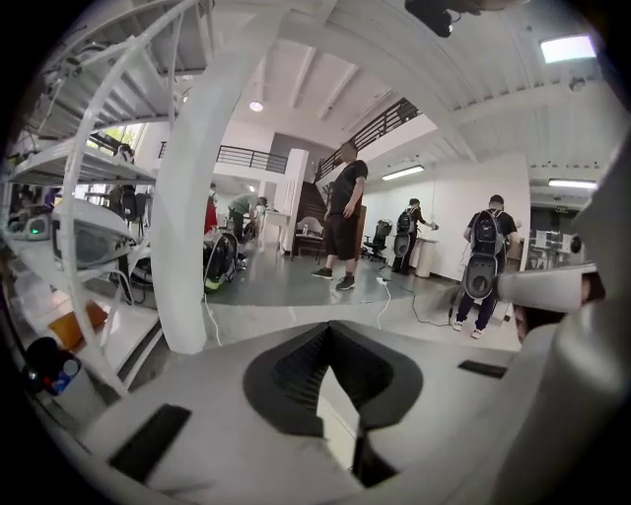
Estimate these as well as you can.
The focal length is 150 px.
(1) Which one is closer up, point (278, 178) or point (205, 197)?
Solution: point (205, 197)
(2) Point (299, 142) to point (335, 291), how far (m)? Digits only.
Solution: 6.09
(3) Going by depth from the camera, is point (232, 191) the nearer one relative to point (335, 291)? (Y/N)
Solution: N
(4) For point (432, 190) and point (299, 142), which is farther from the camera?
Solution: point (299, 142)
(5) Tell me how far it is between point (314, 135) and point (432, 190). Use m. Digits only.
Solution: 5.01
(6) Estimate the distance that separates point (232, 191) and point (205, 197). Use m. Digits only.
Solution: 5.33
